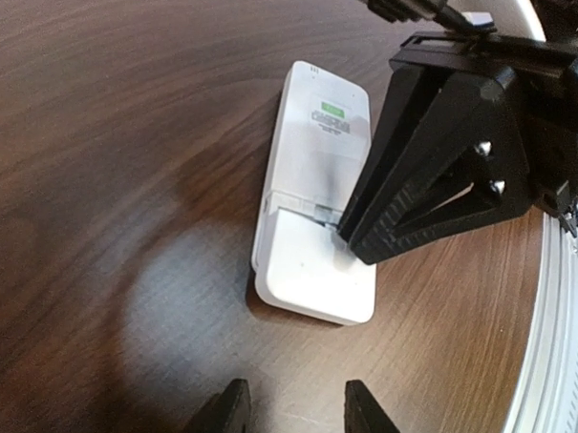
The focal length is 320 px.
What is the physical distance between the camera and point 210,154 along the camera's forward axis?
155 mm

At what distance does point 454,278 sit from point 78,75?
25.8 centimetres

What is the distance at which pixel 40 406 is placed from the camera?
7.7 cm

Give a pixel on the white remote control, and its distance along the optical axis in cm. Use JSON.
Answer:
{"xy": [317, 147], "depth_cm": 16.1}

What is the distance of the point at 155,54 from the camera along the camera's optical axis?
172 mm

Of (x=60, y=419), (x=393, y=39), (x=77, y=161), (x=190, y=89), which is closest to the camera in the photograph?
(x=60, y=419)

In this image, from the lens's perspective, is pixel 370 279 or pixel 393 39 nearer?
pixel 370 279

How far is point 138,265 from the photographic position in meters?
0.118

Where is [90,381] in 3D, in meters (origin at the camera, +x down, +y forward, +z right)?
(0.059, 0.090, -0.072)

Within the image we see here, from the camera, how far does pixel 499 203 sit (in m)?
0.109

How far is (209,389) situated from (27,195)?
0.370 ft

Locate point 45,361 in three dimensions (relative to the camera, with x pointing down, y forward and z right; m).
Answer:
(0.052, 0.086, -0.089)

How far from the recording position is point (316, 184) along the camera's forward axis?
0.150 metres

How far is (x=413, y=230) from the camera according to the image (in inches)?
4.71

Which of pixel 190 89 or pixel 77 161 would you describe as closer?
pixel 77 161

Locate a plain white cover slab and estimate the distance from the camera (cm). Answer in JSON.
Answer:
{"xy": [314, 274], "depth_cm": 12.3}

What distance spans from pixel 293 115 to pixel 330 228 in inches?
2.61

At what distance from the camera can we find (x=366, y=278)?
0.448 feet

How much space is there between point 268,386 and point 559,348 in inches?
11.20
